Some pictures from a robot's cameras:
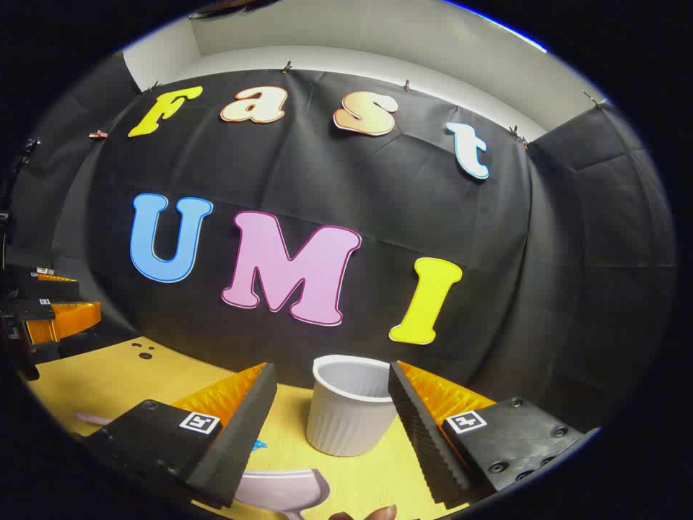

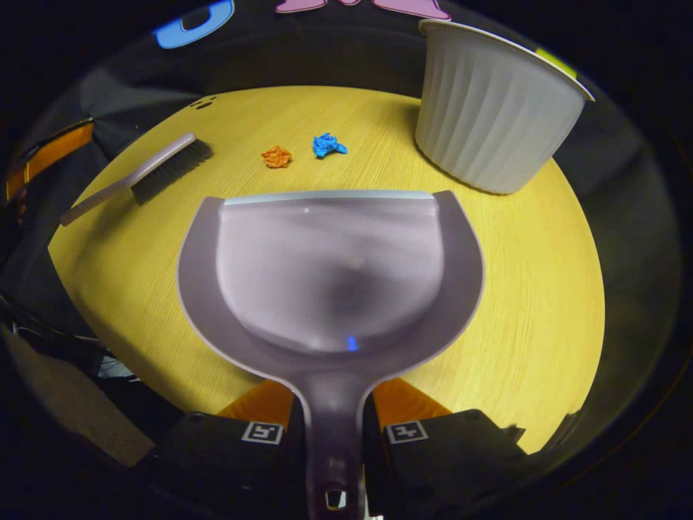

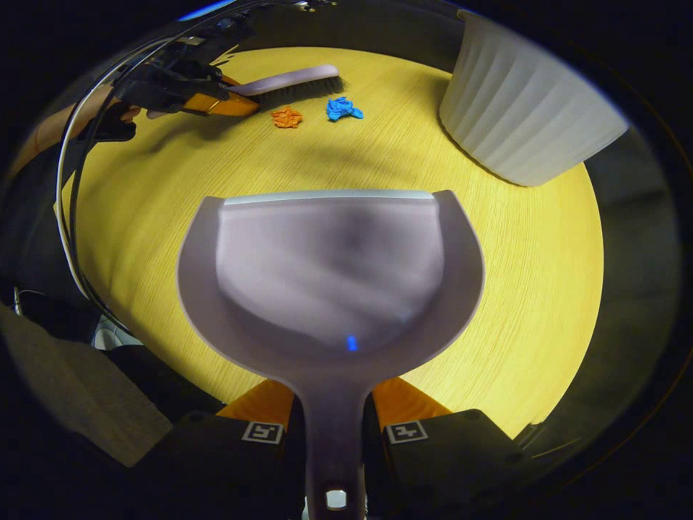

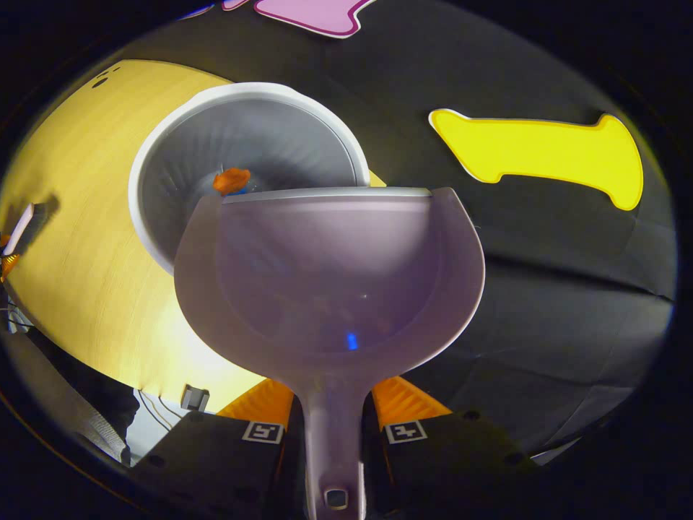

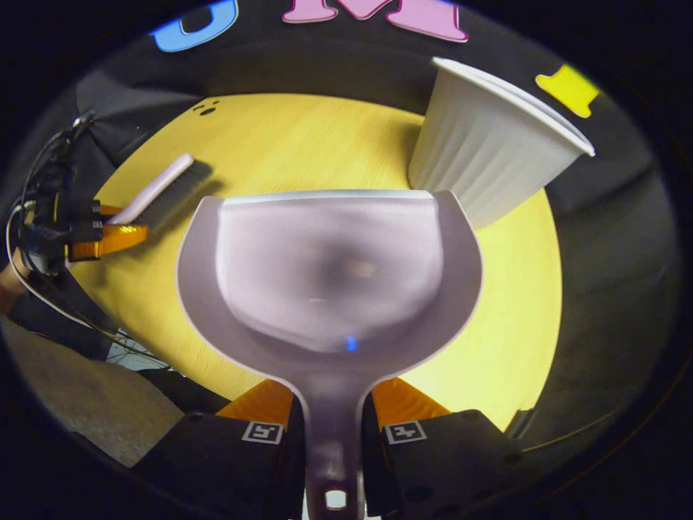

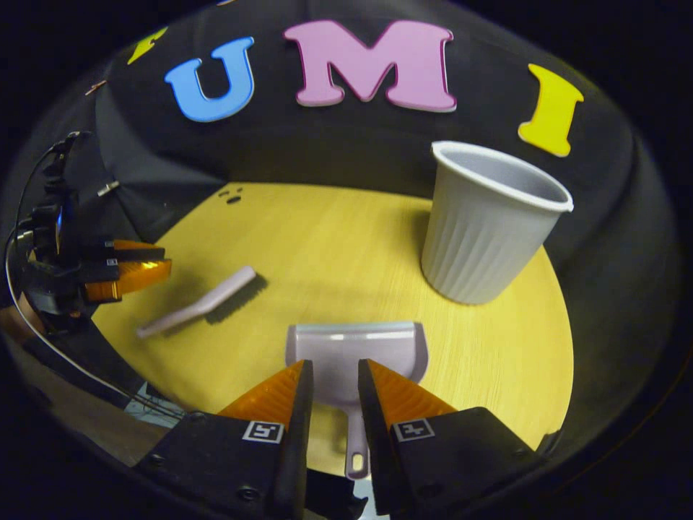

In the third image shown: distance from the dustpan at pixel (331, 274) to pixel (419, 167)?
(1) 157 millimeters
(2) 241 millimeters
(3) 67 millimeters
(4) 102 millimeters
(1) 157 millimeters
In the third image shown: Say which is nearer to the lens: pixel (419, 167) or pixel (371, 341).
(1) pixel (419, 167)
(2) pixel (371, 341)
(2) pixel (371, 341)
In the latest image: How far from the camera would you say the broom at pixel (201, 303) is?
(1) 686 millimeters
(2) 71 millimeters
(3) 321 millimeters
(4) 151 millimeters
(3) 321 millimeters
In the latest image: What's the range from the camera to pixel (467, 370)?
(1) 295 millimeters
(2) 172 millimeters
(1) 295 millimeters
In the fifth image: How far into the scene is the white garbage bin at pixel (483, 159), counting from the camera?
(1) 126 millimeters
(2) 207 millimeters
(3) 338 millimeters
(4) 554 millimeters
(2) 207 millimeters
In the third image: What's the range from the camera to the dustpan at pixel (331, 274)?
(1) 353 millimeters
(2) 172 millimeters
(2) 172 millimeters
